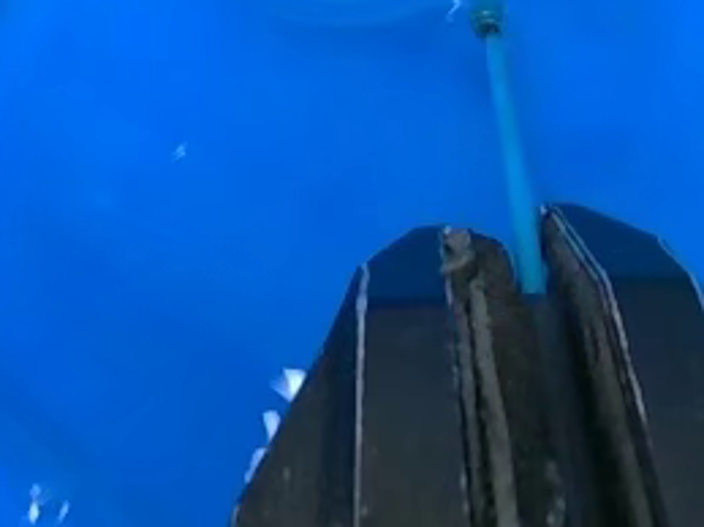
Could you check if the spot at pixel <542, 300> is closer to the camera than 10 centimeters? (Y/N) Y
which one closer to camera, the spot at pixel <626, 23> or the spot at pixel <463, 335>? the spot at pixel <463, 335>
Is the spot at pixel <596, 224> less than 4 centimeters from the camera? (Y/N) N
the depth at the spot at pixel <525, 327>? 7.5 centimeters
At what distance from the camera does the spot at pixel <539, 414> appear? 6.8 centimeters
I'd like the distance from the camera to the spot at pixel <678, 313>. 7.1 centimeters
